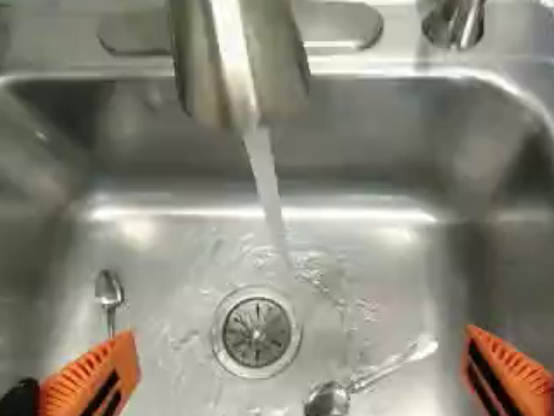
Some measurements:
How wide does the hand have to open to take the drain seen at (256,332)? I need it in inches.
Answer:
4.2
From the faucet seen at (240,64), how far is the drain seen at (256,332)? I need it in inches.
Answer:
16.1
